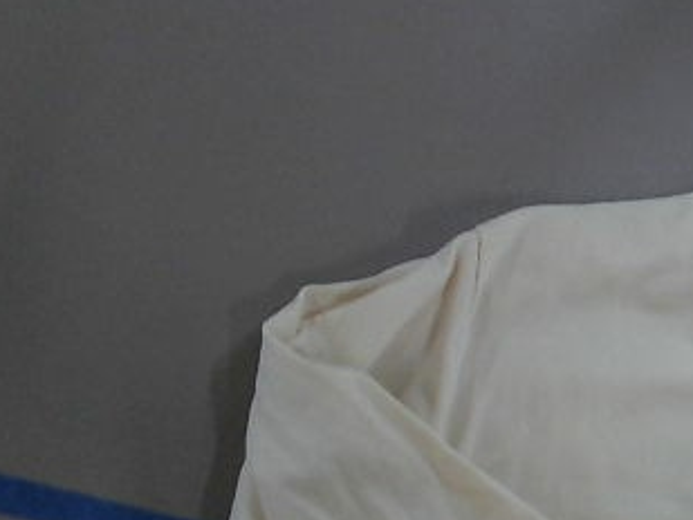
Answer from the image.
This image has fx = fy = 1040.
Would the surface at (252,516) be farther from the viewpoint than the surface at (429,205)?
(A) Yes
(B) No
Answer: B
How far apart are the surface at (611,296) and the surface at (424,3) in real space, point to point?
(A) 13 centimeters
(B) 5 centimeters
(C) 3 centimeters
(D) 8 centimeters
Answer: A
Please tell me the depth of the surface at (424,3) as seen from the camera.
(A) 25 centimeters
(B) 38 centimeters
Answer: B
What's the camera's distance to the surface at (99,438)?
(A) 16 centimeters
(B) 8 centimeters
(C) 4 centimeters
(D) 30 centimeters
Answer: D
Camera distance of the surface at (472,512)?
(A) 7 centimeters
(B) 15 centimeters
(C) 67 centimeters
(D) 31 centimeters
Answer: D
